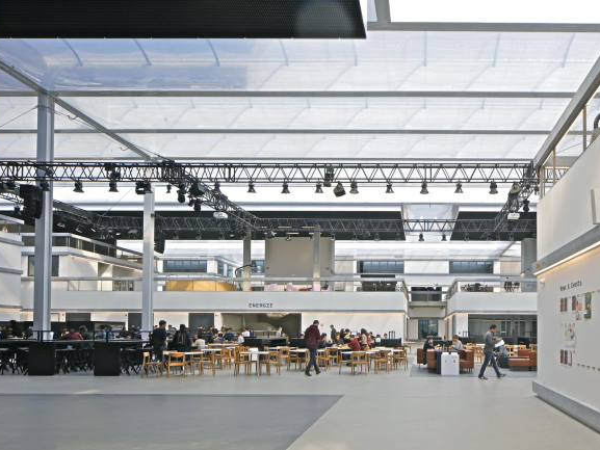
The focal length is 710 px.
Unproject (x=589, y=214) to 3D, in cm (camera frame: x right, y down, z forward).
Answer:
(386, -14, 950)

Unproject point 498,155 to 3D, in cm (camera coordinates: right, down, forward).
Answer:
(648, -227, 2318)

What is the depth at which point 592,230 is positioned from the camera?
888 centimetres

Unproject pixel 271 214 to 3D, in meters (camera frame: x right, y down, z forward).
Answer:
(-1.44, -0.53, 36.33)

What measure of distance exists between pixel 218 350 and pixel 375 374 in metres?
4.62

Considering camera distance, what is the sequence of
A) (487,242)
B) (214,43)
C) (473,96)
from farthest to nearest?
(487,242)
(473,96)
(214,43)

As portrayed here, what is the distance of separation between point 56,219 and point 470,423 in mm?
28219

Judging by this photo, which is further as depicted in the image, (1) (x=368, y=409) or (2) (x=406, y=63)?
(2) (x=406, y=63)

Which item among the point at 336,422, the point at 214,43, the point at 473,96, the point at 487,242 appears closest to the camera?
the point at 336,422

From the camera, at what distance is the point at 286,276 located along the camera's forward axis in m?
40.5

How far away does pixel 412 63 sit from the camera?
51.5 feet

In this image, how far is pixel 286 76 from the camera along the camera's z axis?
16.4 meters

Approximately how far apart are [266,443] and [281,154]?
53.6ft

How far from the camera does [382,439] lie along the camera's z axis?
8.24m

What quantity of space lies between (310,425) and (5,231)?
22.4 metres

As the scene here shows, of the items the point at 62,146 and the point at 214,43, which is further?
the point at 62,146

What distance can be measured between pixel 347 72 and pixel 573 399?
29.3ft

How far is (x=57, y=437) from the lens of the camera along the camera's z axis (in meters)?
8.23

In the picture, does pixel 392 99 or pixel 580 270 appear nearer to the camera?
pixel 580 270

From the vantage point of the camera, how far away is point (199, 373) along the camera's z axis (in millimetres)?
18394

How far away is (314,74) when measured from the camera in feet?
53.6

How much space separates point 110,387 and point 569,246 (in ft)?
30.7

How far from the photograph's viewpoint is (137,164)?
2207cm
